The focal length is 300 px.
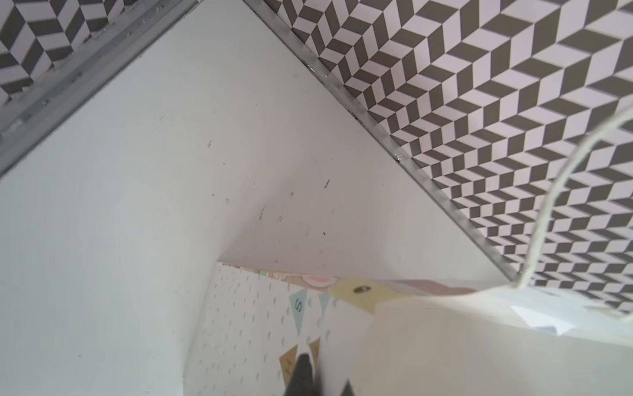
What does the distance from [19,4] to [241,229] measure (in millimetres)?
263

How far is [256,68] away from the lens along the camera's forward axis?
0.377 metres

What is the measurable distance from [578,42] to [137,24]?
17.47 inches

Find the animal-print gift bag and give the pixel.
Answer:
[454,370]

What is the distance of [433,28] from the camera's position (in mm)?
313

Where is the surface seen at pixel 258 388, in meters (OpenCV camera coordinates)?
(-0.024, 0.074, 0.123)

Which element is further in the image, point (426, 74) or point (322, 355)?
point (426, 74)

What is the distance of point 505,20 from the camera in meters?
0.275

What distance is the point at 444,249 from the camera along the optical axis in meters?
0.481

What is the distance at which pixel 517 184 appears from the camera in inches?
16.46

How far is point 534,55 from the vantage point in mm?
287

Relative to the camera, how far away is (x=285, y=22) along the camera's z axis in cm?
40.4

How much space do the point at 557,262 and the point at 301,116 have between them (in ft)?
1.523

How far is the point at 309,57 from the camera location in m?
0.416

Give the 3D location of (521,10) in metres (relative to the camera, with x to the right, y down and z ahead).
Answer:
(0.177, -0.154, 0.264)

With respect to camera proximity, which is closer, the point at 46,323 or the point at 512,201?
the point at 46,323

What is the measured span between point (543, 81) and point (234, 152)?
0.329 m
